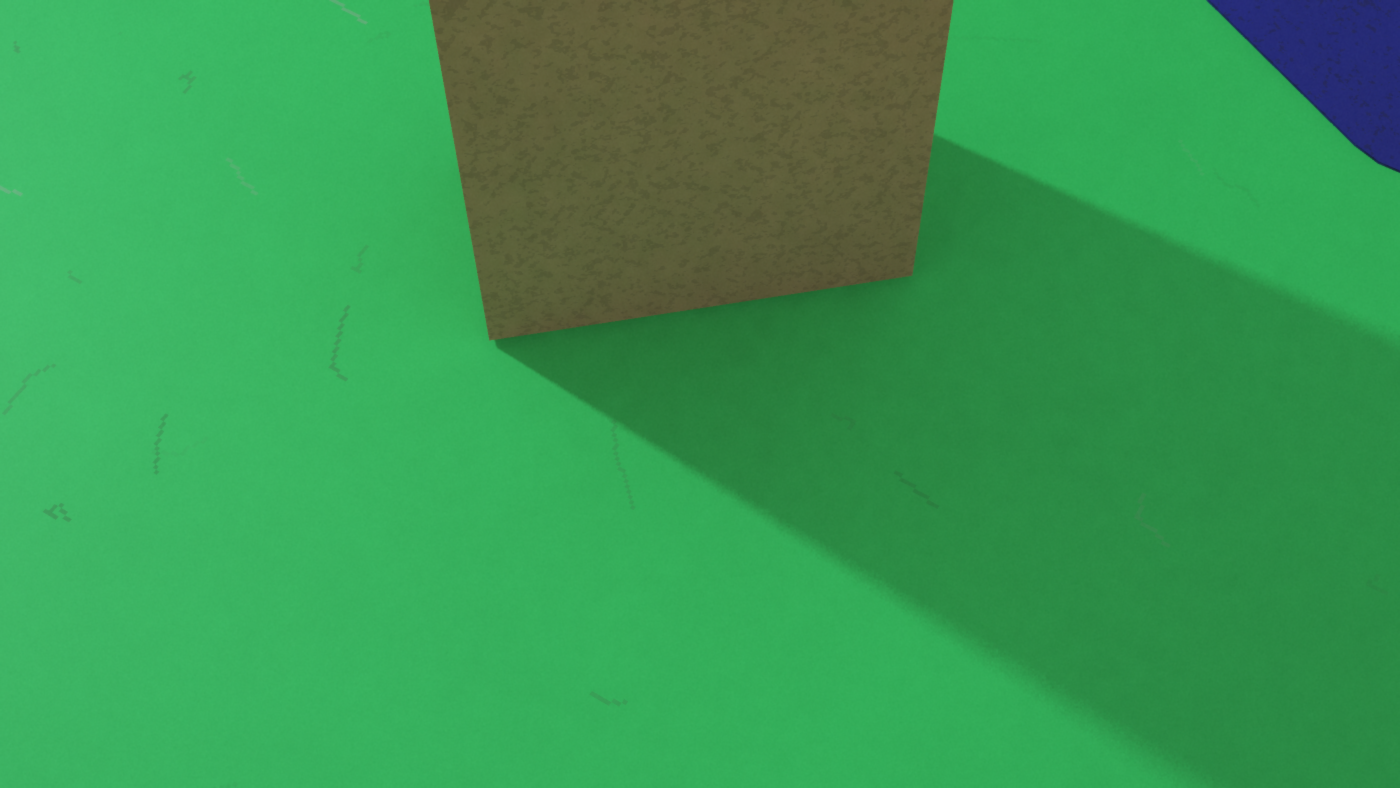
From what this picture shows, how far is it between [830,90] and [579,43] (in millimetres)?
41

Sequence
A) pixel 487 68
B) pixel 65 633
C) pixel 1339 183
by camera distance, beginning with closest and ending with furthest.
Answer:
pixel 487 68 → pixel 65 633 → pixel 1339 183

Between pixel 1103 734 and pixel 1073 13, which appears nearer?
pixel 1103 734

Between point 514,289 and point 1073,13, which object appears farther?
point 1073,13

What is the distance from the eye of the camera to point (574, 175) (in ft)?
0.969

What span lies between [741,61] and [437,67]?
10.0 cm

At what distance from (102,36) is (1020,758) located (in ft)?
0.715

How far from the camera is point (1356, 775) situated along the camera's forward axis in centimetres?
28.7

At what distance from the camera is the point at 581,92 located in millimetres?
280

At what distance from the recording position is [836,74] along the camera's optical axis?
11.29 inches

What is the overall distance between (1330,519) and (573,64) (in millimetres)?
142

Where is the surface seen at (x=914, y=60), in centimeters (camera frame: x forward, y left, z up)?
(28.7, -3.2, 5.0)

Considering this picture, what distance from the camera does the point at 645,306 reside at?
32.9 centimetres

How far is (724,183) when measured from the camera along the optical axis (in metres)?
0.304

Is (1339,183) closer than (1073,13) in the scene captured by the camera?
Yes

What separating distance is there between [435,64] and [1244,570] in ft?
0.568

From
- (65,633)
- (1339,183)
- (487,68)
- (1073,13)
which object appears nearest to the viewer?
(487,68)

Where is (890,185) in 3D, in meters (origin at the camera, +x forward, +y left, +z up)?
(0.312, -0.031, 0.034)

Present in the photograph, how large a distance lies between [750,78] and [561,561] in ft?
0.270

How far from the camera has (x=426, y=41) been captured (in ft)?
1.201

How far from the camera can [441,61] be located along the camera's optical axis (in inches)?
10.59

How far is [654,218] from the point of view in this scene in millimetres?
308

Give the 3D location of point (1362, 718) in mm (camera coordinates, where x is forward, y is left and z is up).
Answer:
(292, -101, -49)
